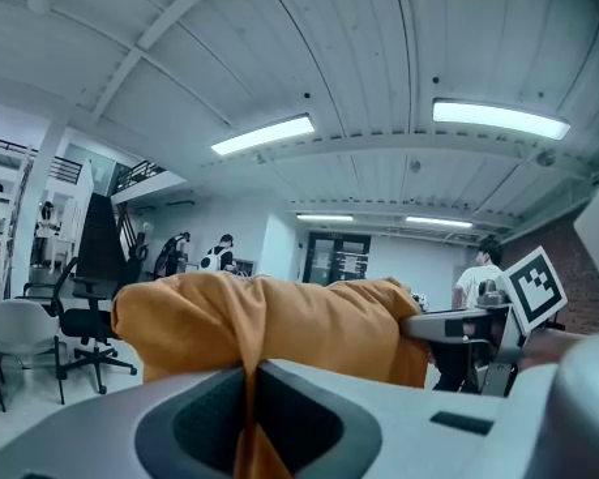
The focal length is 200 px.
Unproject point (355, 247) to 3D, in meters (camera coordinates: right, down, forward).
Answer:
(1.555, 0.198, 5.542)

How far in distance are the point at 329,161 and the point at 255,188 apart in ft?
6.054

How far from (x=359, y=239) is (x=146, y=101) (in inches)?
212.15

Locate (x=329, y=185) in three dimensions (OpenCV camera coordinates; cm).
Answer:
(56.7, -99.0, 372.0)

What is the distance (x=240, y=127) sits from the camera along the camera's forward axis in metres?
2.304

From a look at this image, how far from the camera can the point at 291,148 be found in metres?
2.620

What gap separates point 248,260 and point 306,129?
2.933 m

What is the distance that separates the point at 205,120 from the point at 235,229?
98.81 inches

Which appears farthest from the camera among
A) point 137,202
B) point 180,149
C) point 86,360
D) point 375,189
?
point 137,202

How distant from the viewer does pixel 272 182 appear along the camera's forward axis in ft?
12.540

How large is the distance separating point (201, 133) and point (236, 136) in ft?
3.195

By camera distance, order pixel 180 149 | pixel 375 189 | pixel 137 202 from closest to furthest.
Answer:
pixel 180 149
pixel 375 189
pixel 137 202

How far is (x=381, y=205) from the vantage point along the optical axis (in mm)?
4071

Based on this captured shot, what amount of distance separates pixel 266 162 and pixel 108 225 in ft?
18.286

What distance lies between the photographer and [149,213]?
17.904 feet

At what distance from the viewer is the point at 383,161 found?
2.725 m

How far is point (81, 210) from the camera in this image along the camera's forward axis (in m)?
2.672

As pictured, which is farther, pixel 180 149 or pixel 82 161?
pixel 82 161

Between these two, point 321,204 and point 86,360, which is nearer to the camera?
point 86,360

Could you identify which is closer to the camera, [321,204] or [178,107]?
[178,107]

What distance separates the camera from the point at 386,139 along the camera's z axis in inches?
85.61

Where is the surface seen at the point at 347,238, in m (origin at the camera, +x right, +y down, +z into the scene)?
(1.357, -0.049, 5.650)

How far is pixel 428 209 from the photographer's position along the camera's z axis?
3.741m
